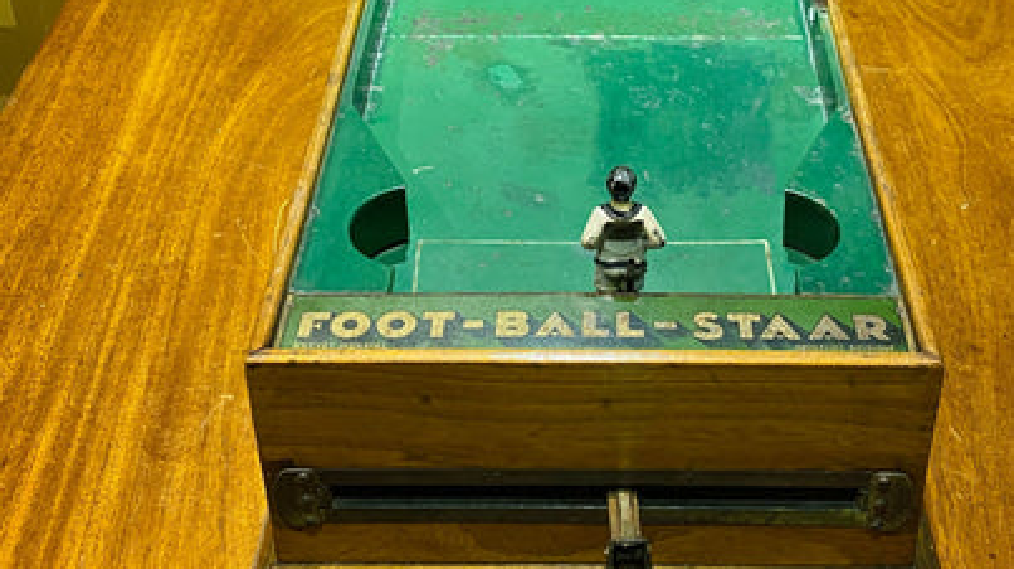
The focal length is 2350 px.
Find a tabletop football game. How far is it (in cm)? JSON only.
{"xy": [549, 245], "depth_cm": 129.6}
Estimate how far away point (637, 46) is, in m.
1.497
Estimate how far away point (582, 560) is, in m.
1.186
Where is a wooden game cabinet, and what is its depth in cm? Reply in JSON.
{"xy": [579, 436], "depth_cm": 114.2}
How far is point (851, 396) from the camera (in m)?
1.127
